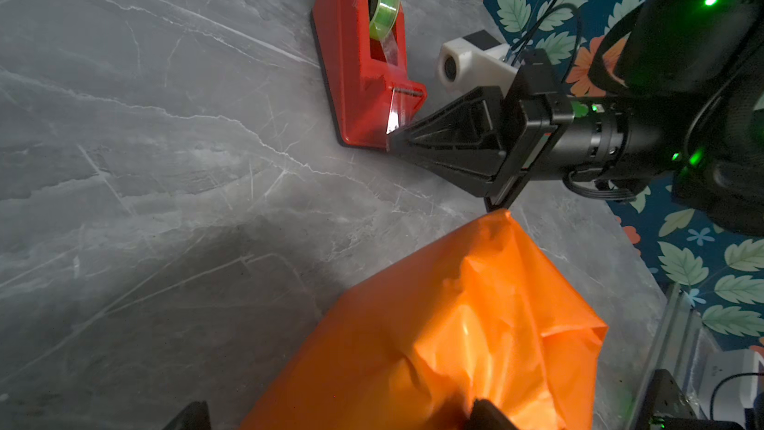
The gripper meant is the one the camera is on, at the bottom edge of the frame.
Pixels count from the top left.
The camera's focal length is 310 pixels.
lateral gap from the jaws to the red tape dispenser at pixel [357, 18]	1.0 centimetres to the right
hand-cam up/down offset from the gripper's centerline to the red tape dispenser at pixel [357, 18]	12.5 centimetres up
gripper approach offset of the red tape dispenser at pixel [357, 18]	23.9 centimetres
